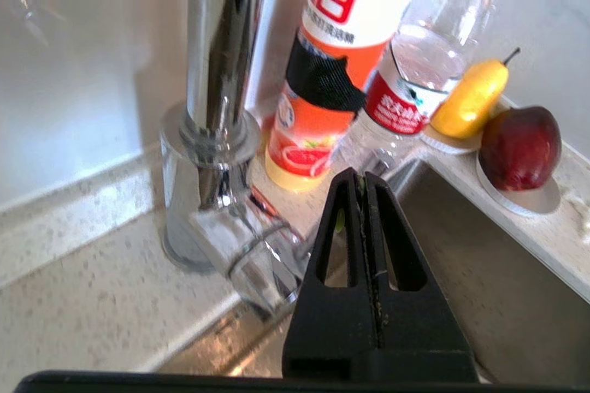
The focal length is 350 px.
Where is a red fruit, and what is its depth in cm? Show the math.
Location: (520, 146)
Opposite edges: (515, 109), (525, 189)
Span in pixels = √((525 - 515)² + (189 - 109)²) = 81 px
Real span ≈ 8.1 cm
Distance = focal length × real span / span in pixels = 350 × 8.1 / 81 = 35.0 cm
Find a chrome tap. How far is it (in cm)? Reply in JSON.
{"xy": [229, 238], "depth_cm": 17.0}
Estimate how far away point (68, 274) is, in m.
0.199
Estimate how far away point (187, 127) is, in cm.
15.2
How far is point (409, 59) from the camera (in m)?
0.240
